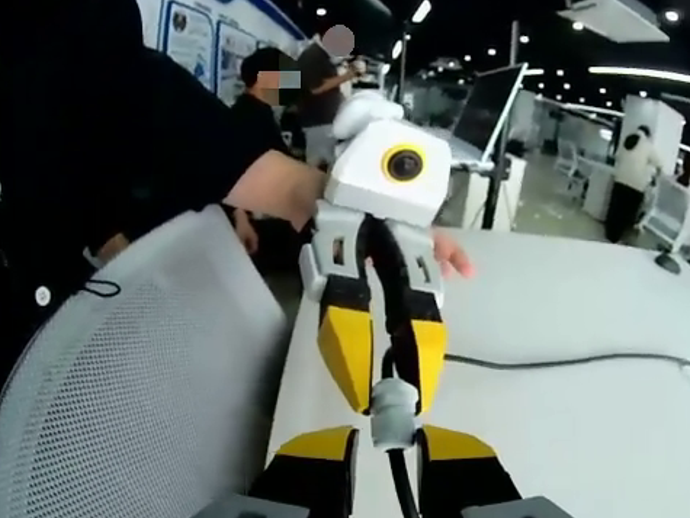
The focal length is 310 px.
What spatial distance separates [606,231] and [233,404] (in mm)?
3805

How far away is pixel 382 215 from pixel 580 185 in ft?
14.84

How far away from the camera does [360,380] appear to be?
0.422 ft

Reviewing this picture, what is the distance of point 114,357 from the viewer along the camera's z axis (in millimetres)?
176

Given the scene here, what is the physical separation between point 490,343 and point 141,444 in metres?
0.37

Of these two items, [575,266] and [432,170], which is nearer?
[432,170]

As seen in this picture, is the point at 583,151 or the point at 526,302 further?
the point at 583,151

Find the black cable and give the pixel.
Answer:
(404, 488)

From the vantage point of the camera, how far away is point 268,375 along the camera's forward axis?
1.063 feet

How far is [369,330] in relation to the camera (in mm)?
146

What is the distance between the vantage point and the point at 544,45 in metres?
3.25

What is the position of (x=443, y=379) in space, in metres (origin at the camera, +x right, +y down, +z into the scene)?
(0.100, 0.124, 0.289)

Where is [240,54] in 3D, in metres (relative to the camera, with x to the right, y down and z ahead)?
(-0.993, -1.875, 2.261)

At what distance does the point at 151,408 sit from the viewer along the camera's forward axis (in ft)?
0.60

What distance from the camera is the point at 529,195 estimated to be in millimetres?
3460

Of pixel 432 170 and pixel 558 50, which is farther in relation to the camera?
pixel 558 50

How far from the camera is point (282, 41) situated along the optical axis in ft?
10.17

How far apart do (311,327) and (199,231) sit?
17.2 centimetres
